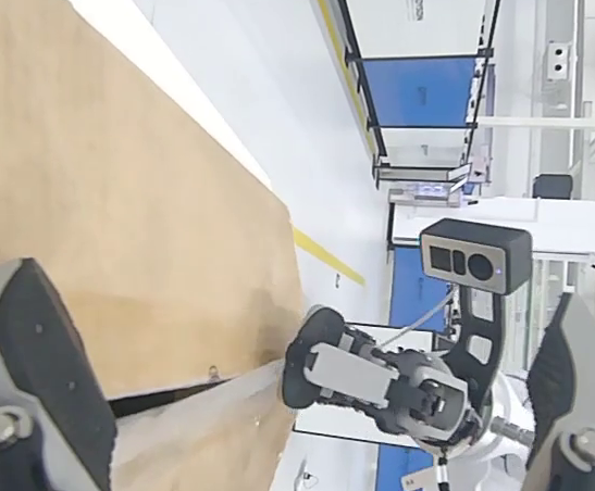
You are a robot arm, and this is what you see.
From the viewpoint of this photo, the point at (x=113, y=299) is 17.2 cm away.
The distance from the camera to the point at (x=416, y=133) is 533.8 cm.
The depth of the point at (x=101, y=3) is 41.6 cm.
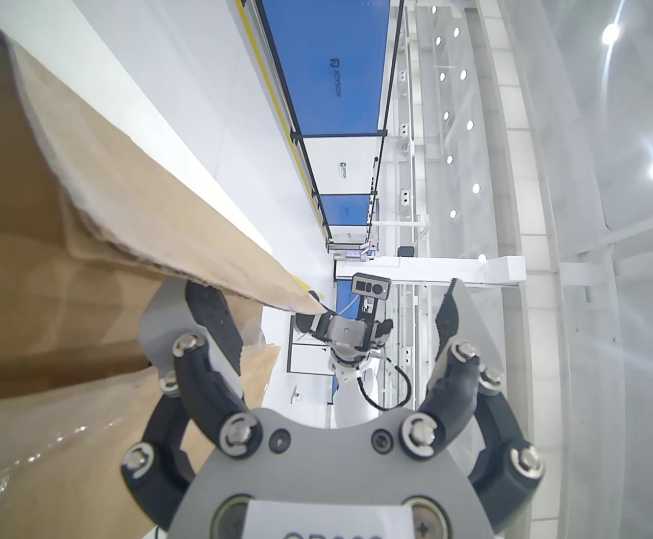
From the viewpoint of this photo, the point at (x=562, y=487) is 379.4 cm away.
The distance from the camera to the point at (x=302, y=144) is 310.4 cm.
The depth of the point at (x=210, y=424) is 6.3 cm.
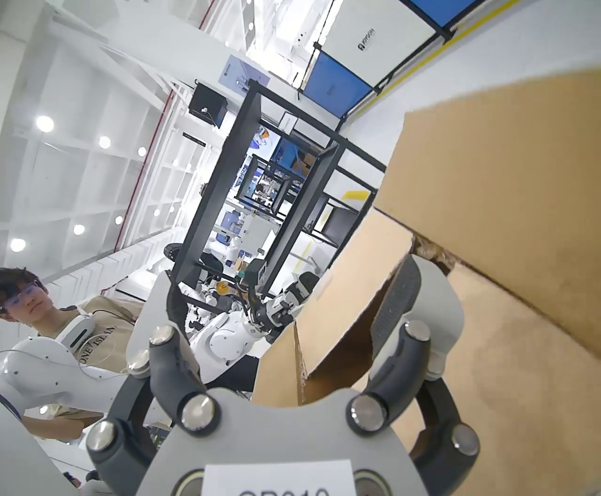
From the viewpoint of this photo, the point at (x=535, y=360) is 9.9 cm away.
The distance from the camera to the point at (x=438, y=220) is 19.0 cm.
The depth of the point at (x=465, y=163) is 17.4 cm.
